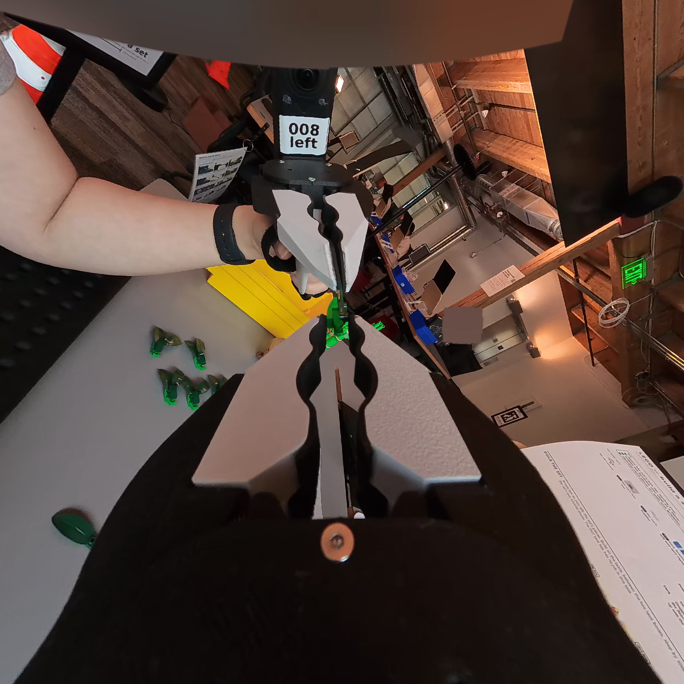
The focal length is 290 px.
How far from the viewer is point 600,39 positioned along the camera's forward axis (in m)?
2.048

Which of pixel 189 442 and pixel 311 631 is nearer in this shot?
pixel 311 631

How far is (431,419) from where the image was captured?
0.257 feet

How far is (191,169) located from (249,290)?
7.443ft

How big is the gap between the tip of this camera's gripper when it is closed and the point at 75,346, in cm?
33.9

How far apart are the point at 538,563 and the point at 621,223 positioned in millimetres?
4330

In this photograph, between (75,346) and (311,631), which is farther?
(75,346)

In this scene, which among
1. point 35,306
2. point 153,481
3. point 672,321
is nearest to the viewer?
point 153,481

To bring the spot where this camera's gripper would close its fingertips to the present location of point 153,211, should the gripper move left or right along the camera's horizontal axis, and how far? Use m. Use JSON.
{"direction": "left", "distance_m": 0.196}

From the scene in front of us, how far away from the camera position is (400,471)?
66 millimetres

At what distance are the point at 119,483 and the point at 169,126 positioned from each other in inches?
115.26

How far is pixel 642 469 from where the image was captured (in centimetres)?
48.8

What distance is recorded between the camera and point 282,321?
62.2cm

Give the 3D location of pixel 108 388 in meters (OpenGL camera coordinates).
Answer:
(-0.264, -0.053, -0.325)

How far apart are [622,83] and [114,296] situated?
3656 mm

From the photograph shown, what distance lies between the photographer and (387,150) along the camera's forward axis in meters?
1.964

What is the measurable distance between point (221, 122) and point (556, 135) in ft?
9.654

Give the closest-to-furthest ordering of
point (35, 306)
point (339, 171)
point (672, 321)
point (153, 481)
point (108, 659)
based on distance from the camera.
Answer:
point (108, 659) → point (153, 481) → point (339, 171) → point (35, 306) → point (672, 321)

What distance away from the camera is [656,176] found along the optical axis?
2726 mm

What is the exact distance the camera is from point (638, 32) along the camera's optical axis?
6.720 feet

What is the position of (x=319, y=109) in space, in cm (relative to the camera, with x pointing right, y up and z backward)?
(-1.7, 17.5, -21.6)

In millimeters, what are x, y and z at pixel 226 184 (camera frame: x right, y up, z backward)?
(-692, 943, -1712)

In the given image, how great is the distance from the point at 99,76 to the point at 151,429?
270.5cm

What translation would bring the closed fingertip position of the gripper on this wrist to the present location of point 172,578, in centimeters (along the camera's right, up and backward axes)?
(-2.5, -5.1, 10.7)

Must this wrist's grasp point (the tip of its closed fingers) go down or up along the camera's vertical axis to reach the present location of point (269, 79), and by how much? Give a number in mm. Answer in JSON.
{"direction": "up", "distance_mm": 1580}

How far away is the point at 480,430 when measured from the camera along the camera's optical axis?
0.075 metres

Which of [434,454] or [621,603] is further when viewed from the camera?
[621,603]
